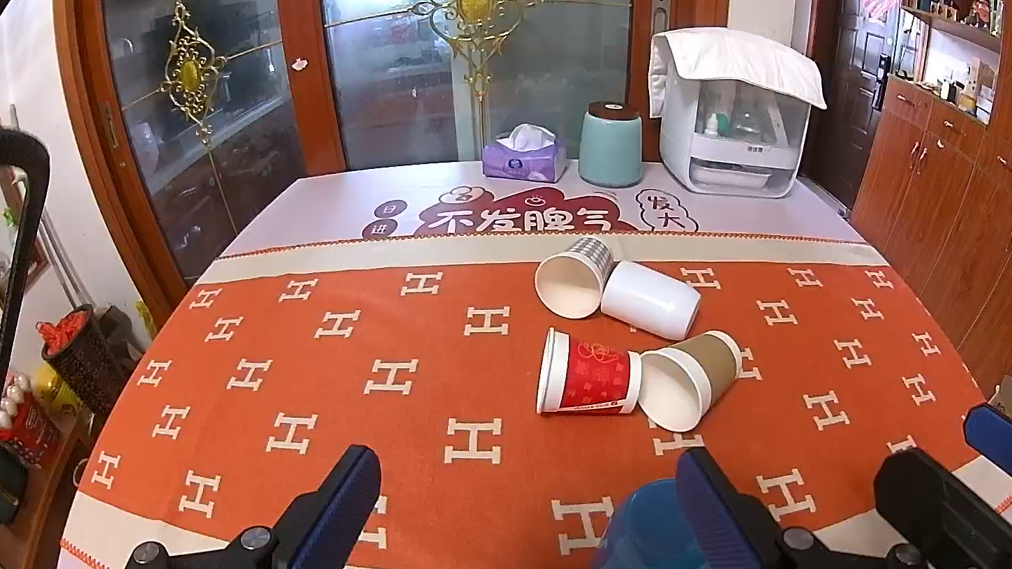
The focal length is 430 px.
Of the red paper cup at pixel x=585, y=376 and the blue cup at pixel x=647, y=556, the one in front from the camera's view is the blue cup.
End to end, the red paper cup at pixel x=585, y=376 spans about 8.3 centimetres.
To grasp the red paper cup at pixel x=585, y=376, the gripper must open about 5.7 centimetres.
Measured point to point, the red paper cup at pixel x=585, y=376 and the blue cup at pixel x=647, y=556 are 16.9 centimetres apart.
